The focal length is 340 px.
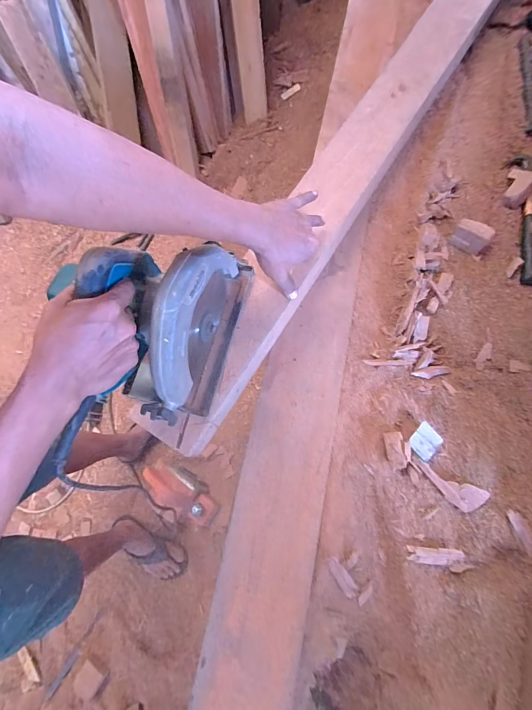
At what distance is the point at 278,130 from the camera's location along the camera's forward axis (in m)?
1.770

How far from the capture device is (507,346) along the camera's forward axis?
543 mm

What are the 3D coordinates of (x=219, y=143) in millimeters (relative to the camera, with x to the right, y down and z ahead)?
(-233, -1059, 1708)

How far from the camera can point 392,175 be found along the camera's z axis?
679mm

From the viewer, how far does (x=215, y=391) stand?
474 mm

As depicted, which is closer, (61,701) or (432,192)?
(432,192)

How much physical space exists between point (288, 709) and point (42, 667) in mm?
1157

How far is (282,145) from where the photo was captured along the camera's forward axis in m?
1.751

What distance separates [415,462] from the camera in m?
0.494

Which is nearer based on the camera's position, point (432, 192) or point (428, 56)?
point (432, 192)

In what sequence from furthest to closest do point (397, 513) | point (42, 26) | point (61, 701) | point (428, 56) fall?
point (42, 26)
point (61, 701)
point (428, 56)
point (397, 513)

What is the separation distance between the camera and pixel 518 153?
26.89 inches

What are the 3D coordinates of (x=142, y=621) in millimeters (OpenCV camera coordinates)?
(-383, 828, 1061)

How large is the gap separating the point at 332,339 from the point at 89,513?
3.761 ft

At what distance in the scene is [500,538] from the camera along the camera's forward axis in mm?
463

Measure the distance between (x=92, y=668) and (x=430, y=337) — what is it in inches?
54.17

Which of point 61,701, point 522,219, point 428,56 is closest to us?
point 522,219

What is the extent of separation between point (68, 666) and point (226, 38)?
8.596ft

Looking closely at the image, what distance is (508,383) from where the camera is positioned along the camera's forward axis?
529mm

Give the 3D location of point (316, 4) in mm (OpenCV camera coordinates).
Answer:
(274, -1896, 1847)

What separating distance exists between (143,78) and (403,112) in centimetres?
142.3

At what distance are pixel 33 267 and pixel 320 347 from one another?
1750mm

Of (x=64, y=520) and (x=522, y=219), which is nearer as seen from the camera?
(x=522, y=219)
